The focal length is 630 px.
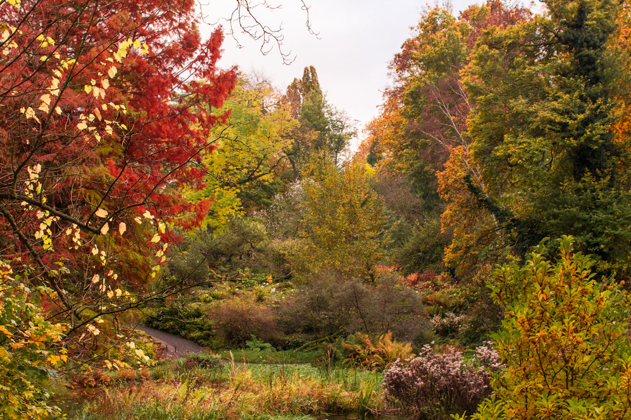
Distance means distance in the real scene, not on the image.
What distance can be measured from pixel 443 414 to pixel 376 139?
1421 inches

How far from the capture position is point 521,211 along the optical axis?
18687 mm

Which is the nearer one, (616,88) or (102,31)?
(102,31)

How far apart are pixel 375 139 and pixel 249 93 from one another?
1382 centimetres

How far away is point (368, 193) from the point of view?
22892 mm

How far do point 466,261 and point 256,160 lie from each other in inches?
616

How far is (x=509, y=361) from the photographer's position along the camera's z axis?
13.5ft

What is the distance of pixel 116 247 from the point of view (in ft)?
29.3

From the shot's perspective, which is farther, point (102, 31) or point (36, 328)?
point (102, 31)

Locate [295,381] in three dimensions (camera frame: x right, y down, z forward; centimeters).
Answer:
(-43, 365, 1314)

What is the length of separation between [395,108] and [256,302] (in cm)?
1672

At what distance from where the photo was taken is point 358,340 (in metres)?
17.4

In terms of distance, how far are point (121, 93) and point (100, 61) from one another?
3.48 metres

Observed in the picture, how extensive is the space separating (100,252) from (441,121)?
2432 centimetres

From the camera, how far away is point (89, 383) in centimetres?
1038

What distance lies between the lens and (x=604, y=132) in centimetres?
1738

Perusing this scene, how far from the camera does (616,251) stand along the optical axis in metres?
16.9

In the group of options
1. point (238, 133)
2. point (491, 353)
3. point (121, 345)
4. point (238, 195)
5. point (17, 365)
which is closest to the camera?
point (17, 365)

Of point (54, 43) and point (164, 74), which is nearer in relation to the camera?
point (54, 43)

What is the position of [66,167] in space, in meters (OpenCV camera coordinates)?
(-2.53, -0.43, 6.43)

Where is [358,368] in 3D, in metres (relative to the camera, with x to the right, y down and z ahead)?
(1.10, 4.06, 15.89)

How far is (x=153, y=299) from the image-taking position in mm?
3774

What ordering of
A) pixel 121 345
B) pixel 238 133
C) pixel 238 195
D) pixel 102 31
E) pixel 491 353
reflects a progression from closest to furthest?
pixel 121 345 < pixel 102 31 < pixel 491 353 < pixel 238 133 < pixel 238 195
